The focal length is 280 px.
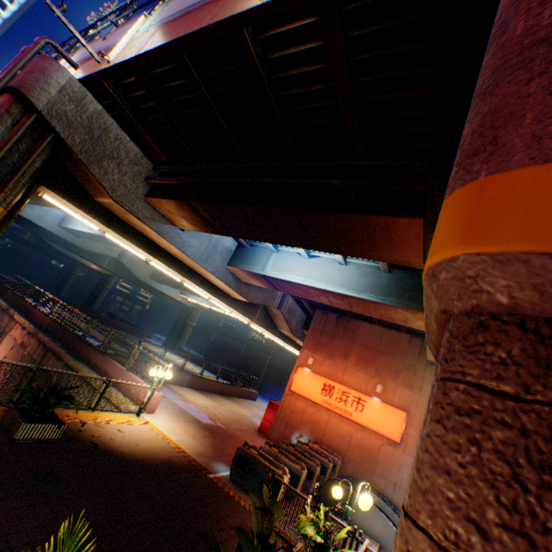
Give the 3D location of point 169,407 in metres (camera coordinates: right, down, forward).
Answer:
(-5.53, 6.84, 14.76)

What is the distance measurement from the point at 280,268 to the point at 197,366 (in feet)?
93.8

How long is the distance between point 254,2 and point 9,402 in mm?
11849

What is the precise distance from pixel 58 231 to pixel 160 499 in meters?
28.3

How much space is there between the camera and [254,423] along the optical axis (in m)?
19.7

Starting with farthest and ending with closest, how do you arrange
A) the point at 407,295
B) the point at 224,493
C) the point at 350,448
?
the point at 350,448 → the point at 407,295 → the point at 224,493

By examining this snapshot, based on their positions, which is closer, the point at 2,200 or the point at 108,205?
the point at 2,200

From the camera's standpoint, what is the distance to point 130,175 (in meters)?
9.98

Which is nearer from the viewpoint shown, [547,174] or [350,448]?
[547,174]

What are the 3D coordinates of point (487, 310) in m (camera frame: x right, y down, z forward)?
(0.64, 0.10, 0.86)

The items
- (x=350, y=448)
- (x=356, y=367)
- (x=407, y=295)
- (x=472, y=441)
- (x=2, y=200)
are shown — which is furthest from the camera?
(x=356, y=367)

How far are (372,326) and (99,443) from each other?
14838 mm

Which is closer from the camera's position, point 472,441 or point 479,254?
point 472,441

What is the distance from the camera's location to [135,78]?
25.6 ft

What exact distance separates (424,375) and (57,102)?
19.2m

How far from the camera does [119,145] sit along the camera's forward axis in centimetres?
951

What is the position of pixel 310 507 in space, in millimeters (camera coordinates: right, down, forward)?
(838, 5643, 6963)

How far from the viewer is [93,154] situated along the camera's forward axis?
29.4 ft

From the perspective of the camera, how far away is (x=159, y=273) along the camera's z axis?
3516 cm

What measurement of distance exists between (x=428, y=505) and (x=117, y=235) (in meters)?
13.1

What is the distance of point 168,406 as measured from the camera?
49.2ft

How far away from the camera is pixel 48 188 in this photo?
9.33 meters

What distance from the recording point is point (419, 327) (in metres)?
11.4
